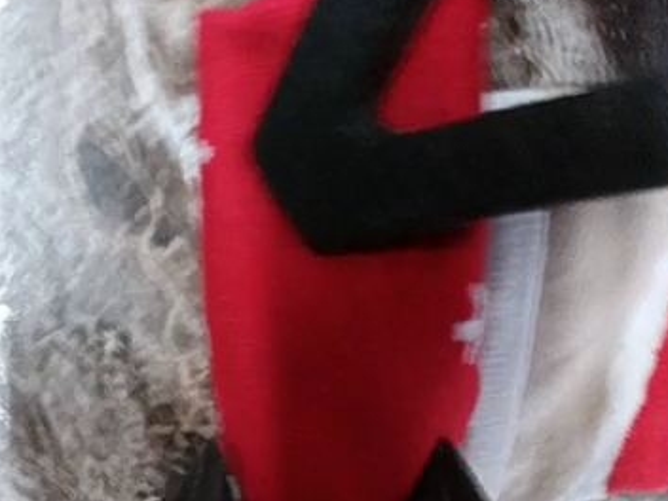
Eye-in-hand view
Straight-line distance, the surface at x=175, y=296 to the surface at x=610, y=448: 83 mm.
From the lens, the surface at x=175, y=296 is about 92 mm away.
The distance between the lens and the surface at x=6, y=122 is 81 mm.
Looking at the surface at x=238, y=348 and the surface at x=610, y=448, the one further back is the surface at x=610, y=448.
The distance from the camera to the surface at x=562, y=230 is 90 mm.
